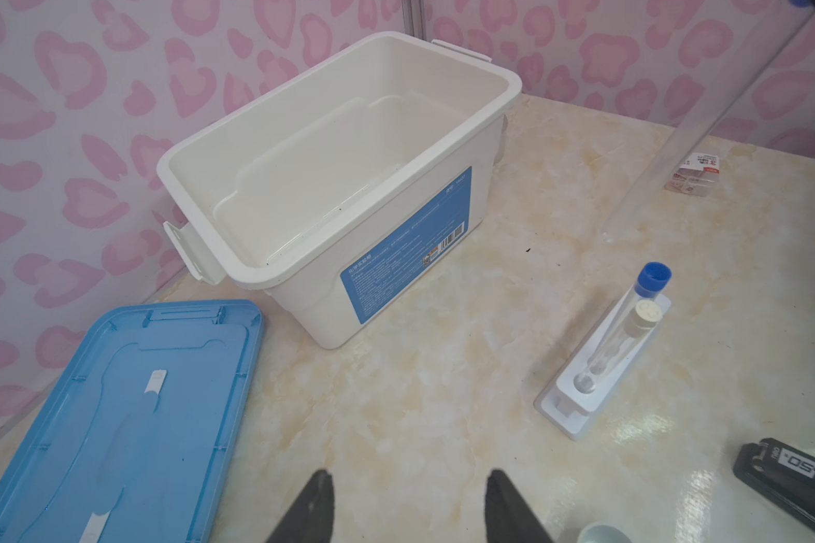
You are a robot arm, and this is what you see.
- Should the camera pan left to bring the blue cap at pixel (655, 274) to the centre of the shot?
A) no B) yes
- A
- If this photo were rotated 90 degrees counterclockwise, would the blue cap at pixel (655, 274) end up nearer the top or bottom?
A) top B) bottom
- A
